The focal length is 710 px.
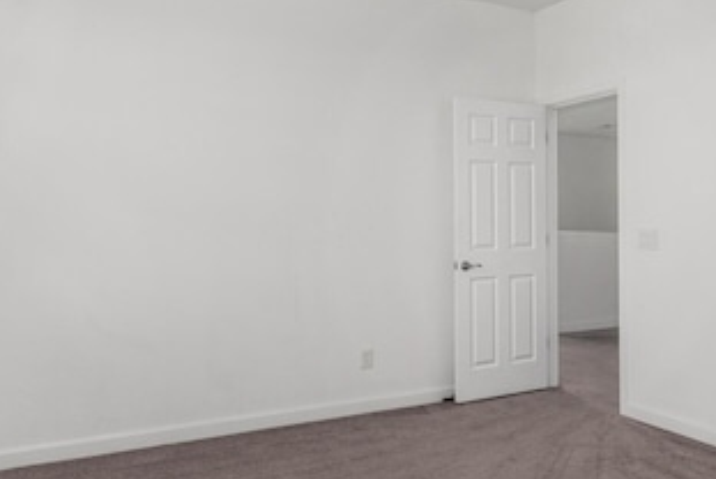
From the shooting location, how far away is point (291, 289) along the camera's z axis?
176 inches

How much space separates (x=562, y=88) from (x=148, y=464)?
3556mm

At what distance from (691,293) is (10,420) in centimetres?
371

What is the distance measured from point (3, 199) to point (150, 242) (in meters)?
0.72

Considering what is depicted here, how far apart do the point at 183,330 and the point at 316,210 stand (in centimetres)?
106

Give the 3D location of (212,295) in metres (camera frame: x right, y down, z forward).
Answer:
(-0.81, 0.32, 4.28)

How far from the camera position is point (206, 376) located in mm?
4280

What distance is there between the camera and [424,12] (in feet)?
15.9

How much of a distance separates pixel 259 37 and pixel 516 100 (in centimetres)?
193

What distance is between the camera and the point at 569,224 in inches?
345

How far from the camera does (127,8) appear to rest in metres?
4.09

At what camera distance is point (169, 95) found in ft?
13.7

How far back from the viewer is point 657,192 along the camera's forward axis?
4.12 metres

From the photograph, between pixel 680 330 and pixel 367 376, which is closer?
pixel 680 330

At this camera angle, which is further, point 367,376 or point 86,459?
point 367,376

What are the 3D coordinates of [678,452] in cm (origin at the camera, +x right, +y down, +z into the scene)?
(172, 114, 361)

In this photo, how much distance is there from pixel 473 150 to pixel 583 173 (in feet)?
15.0

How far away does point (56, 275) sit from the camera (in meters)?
3.97

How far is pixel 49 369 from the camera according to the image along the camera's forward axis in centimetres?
397

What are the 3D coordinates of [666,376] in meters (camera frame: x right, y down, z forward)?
(1.86, 0.83, 4.06)
